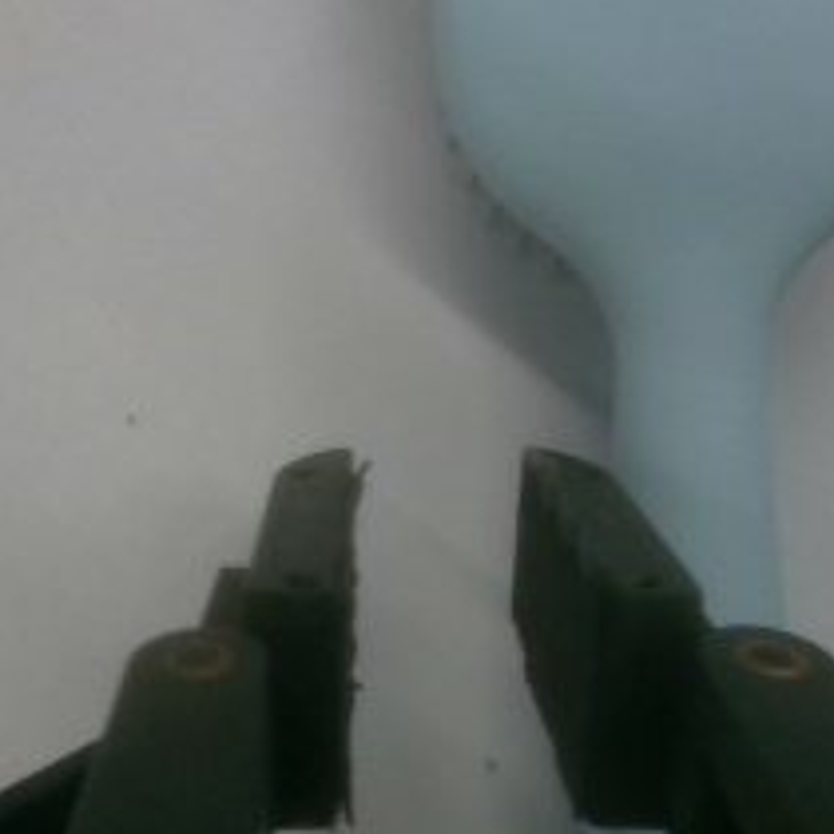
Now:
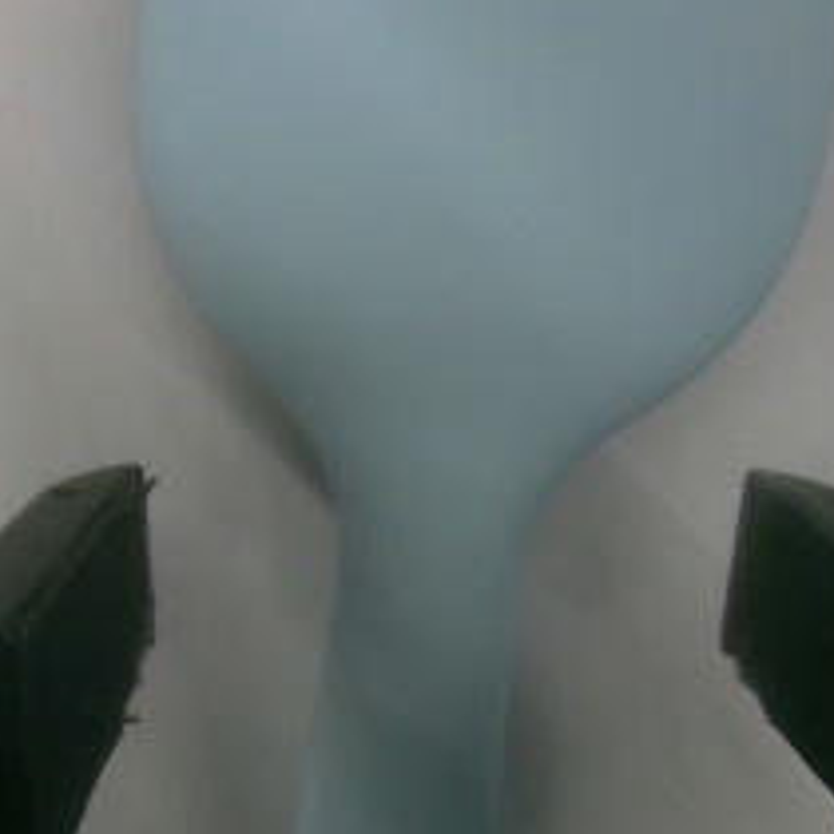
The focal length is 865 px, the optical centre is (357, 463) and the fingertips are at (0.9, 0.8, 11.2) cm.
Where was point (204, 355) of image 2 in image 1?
[452, 275]
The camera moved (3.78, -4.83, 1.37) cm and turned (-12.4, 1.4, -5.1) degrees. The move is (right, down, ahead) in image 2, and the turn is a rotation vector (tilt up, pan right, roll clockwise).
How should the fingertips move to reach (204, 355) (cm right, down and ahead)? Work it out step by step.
Same point in image 1: (452, 275)
Lens distortion: small
Without the rotation = (452, 275) rotated by (12.4, -1.4, 5.1) degrees = (463, 76)
Shift in y = 76 - 355 = -279 px
Pixels from centre = 76 - 463 = -387 px
Depth = (focal length · move down - pixels from centre · move ahead) / shift = (865 · (-4.83) - (-387) · 1.37) / (-279) = (-4177.95 - (-530.19)) / (-279) = -3647.76 / (-279) = 13.1 cm
Right of the camera = (x - centre x) · depth / focal length = (204 - 357) · 13.1 / 865 = -2.3 cm
Down from the camera = (y - centre y) · depth / focal length = (355 - 463) · 13.1 / 865 = -1.6 cm
From the fingertips = (right, down, depth) - fingertips = (-2.3, -1.6, 13.1) - (0.9, 0.8, 11.2) = (-3.2, -2.4, 1.9) cm
If I closed now, would that point be between the fingertips? no
